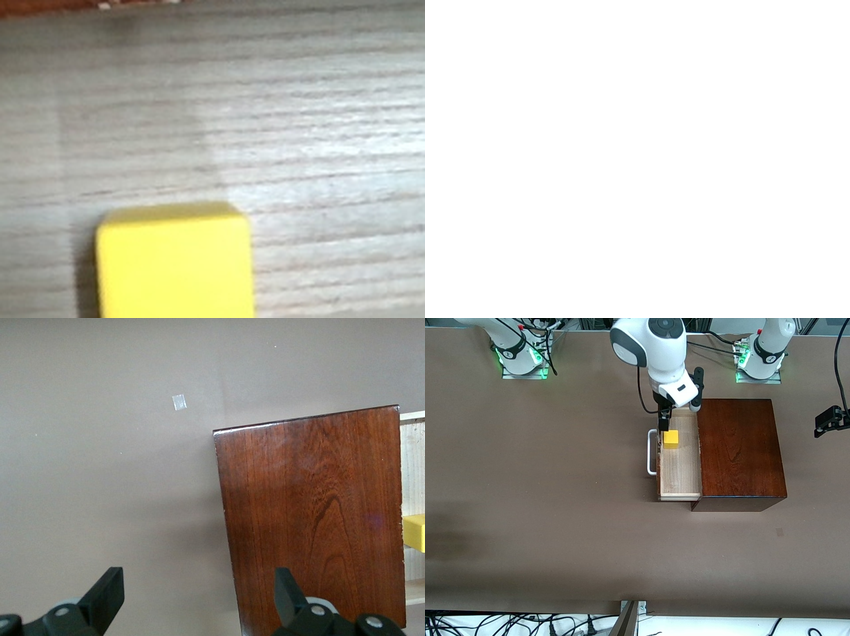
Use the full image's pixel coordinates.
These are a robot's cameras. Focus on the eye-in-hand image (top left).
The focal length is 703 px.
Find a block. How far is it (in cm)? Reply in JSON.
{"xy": [174, 286], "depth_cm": 22.9}
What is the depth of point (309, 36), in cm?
27.1
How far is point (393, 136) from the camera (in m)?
0.28
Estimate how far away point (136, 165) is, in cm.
27.5
